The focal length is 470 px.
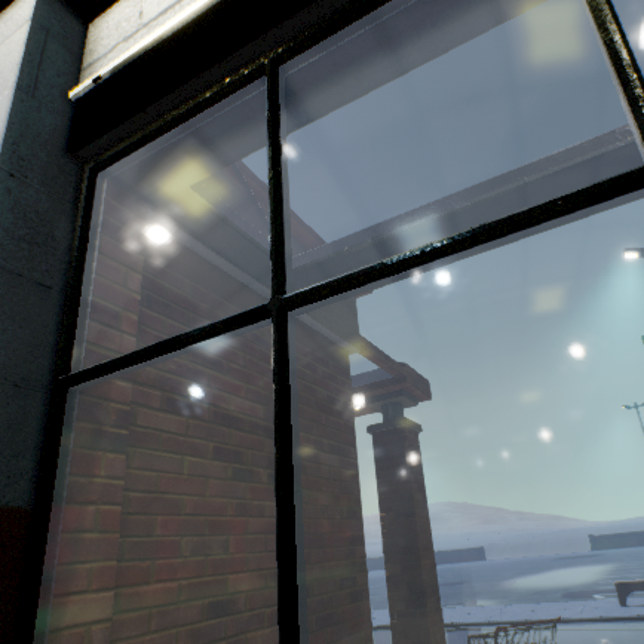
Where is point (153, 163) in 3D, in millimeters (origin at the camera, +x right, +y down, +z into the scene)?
(-811, -760, 2557)

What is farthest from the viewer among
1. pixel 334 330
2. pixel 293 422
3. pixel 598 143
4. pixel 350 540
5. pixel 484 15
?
pixel 334 330

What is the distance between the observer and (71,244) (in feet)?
7.69

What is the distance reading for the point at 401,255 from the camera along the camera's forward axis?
134 cm

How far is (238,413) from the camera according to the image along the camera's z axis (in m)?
3.31

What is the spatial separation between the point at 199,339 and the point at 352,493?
3109 millimetres

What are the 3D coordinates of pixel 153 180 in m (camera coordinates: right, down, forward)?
(-0.84, -0.71, 2.65)

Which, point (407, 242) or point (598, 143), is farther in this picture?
point (407, 242)

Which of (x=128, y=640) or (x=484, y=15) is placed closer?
(x=484, y=15)

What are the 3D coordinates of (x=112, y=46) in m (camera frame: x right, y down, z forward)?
(-1.01, -1.34, 2.65)

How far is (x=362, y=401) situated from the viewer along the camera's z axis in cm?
675

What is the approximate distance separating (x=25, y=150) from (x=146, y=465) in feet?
5.09

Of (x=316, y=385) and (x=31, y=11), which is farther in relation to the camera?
(x=316, y=385)

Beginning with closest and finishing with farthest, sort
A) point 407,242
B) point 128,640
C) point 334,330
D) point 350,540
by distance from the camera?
point 128,640, point 407,242, point 350,540, point 334,330

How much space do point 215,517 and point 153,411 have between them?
0.74 metres

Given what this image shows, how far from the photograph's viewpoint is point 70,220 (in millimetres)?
2378

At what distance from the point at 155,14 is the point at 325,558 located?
3.60 meters

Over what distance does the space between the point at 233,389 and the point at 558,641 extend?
967 cm

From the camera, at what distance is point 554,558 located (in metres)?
37.3

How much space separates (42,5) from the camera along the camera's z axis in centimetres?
267

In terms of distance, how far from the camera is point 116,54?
259 centimetres

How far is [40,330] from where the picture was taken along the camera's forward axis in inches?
81.8

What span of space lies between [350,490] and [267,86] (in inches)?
135
